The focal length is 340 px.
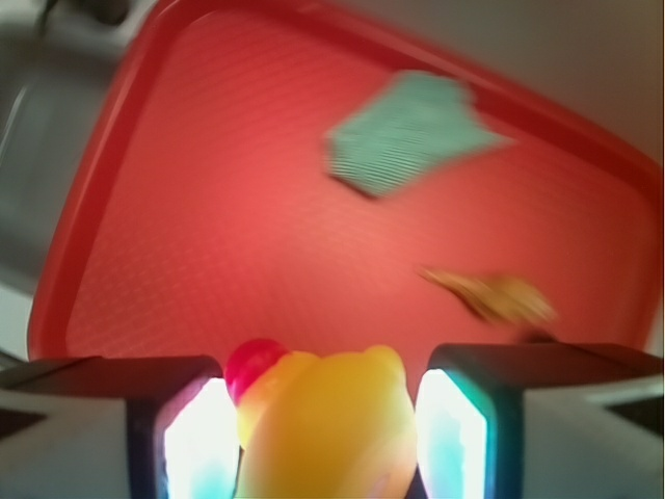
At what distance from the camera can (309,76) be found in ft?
0.775

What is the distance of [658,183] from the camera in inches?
9.76

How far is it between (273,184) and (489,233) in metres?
0.158

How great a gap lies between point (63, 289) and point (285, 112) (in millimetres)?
193

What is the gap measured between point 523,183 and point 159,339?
0.282 m

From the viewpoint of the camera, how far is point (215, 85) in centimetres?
23.2

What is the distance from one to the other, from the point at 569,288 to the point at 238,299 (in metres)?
0.245

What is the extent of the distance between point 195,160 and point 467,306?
0.703 ft

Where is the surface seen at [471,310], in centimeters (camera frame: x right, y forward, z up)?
(11.0, 24.1, -4.0)

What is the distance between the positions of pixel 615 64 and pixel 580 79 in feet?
0.159

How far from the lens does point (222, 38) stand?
23.2 centimetres

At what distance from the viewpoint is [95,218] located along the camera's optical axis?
0.738 feet

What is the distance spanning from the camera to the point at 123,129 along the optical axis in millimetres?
225

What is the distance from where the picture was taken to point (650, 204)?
0.818 feet

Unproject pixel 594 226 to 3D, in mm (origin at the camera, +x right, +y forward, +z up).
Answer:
(215, 249, 22)

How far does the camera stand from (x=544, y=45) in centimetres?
24.1

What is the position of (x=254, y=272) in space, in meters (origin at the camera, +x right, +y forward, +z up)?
(-0.042, 0.234, -0.013)

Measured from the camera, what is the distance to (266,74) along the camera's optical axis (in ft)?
0.768
